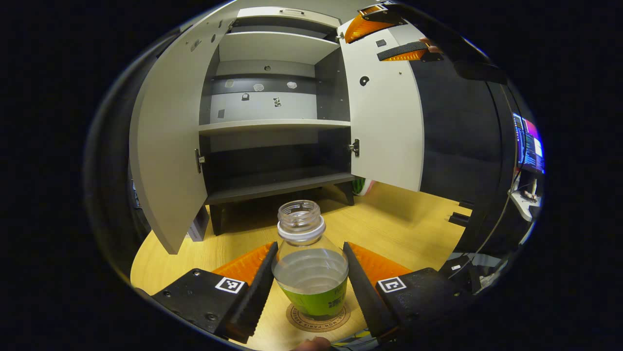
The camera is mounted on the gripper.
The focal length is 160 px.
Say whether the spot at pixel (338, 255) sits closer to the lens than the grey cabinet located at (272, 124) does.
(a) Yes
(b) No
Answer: a
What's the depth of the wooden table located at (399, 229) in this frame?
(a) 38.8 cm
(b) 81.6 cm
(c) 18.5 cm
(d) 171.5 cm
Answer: a
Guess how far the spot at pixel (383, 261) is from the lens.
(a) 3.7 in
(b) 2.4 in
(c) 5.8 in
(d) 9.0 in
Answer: a
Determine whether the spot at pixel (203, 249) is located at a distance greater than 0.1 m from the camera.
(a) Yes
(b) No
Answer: a
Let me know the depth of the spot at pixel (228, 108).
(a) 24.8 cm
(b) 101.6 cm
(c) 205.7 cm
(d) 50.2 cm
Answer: d
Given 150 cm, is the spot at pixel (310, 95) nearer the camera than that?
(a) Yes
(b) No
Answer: a
